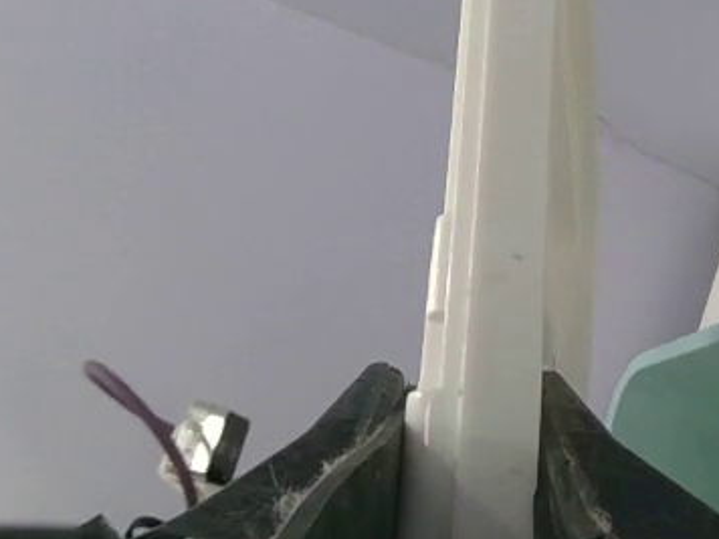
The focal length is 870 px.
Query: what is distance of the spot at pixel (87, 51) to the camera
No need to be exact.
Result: 86 centimeters
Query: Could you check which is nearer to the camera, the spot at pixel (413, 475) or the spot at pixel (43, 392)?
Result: the spot at pixel (413, 475)
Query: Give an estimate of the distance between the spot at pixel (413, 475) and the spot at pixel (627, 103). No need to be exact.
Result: 75 centimeters
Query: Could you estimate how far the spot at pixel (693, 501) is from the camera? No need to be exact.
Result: 8 centimeters
